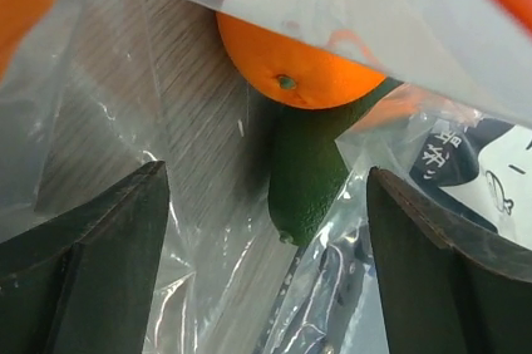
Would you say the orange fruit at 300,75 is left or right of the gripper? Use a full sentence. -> To line up with the orange fruit at 300,75, the gripper must shift right.
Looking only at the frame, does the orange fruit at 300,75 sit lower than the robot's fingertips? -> No.
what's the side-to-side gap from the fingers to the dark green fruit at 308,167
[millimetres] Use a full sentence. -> The lateral offset of the dark green fruit at 308,167 from the gripper fingertips is 17 millimetres right.
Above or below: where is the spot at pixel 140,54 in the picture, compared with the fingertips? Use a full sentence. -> The spot at pixel 140,54 appears above the fingertips in the picture.
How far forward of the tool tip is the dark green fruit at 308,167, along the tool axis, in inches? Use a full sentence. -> The axial distance from the jaws to the dark green fruit at 308,167 is 1.6 inches.
